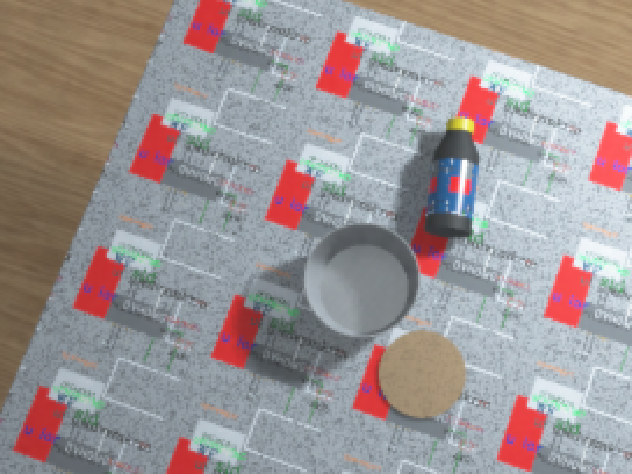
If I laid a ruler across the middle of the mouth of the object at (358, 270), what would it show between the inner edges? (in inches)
5 inches
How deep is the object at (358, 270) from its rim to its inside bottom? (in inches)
2 inches
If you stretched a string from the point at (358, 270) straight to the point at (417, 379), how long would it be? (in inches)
5 inches
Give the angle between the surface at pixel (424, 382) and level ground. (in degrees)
0 degrees
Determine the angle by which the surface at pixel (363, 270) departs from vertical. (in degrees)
90 degrees
